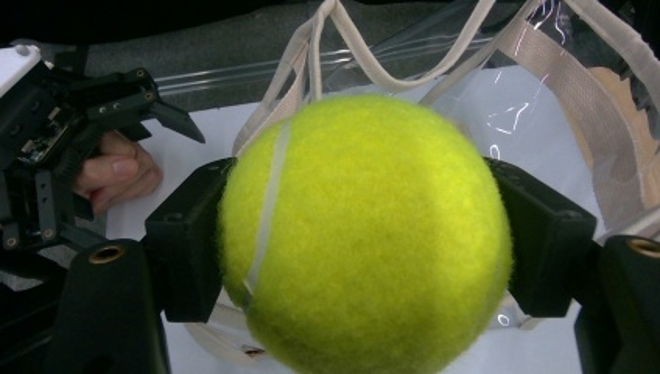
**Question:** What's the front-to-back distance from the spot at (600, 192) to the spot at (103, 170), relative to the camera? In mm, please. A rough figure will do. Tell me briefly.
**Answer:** Roughly 63 millimetres farther from the camera.

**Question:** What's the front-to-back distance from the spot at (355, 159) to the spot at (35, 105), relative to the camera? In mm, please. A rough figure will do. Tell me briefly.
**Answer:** Roughly 155 millimetres farther from the camera.

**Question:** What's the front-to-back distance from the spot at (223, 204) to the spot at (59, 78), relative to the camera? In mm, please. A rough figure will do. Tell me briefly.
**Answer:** Roughly 161 millimetres farther from the camera.

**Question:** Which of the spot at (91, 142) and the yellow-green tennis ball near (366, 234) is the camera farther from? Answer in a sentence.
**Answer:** The spot at (91, 142) lies farther out.

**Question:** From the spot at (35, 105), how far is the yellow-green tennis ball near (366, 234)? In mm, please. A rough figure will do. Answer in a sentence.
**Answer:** It comes to 266 millimetres.

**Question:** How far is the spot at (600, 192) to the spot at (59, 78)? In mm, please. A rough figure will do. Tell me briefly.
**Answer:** approx 366 millimetres

